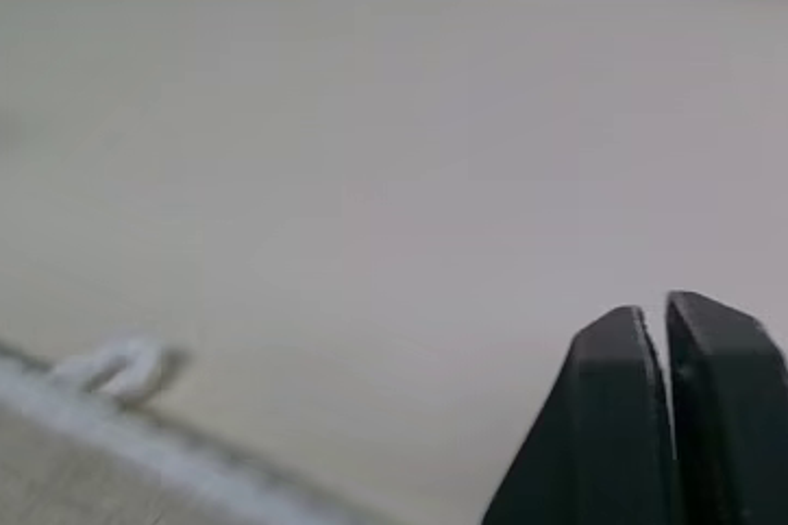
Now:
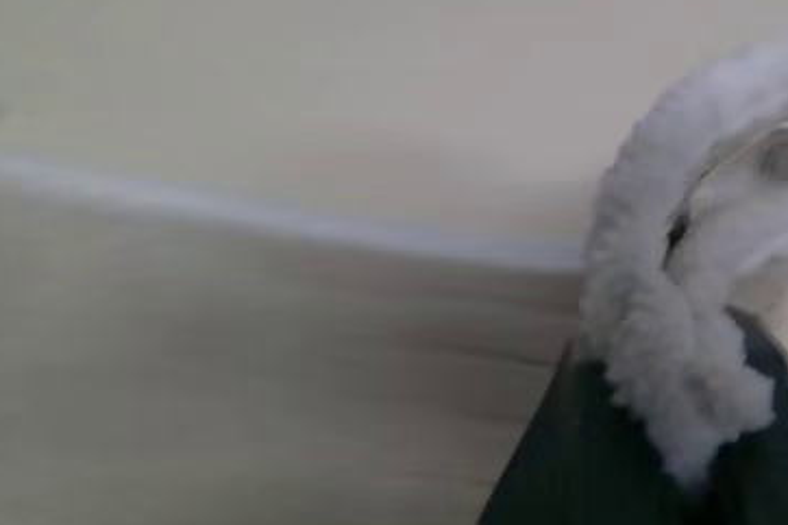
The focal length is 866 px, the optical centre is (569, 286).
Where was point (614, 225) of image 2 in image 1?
moved
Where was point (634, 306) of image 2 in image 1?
moved
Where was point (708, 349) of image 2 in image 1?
moved
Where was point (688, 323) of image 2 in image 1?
moved
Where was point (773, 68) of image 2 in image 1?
moved
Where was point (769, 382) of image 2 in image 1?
on the gripper
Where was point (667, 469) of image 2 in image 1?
on the gripper
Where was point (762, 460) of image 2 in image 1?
on the gripper
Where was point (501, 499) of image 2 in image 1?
on the gripper
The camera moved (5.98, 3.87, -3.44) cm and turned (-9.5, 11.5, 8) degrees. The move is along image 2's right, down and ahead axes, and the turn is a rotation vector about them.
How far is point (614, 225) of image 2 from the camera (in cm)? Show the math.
Match in image 1: it moved, so can't triangulate
Depth ≈ 7.5 cm
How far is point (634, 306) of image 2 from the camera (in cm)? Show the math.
Match in image 1: it moved, so can't triangulate
Depth ≈ 7.0 cm
